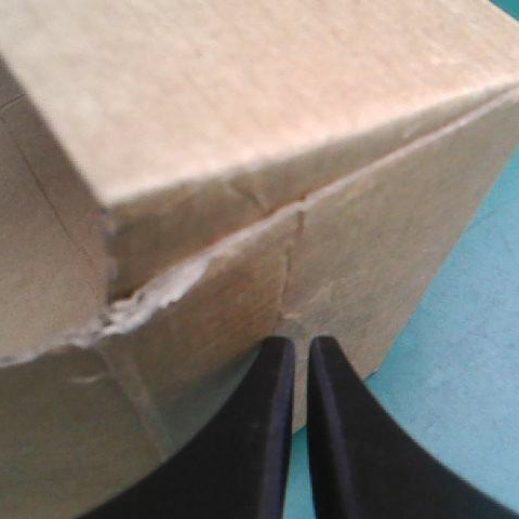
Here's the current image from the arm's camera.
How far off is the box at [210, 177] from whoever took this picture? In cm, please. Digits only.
7.9
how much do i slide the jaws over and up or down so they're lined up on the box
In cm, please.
left: 1.4; up: 5.3
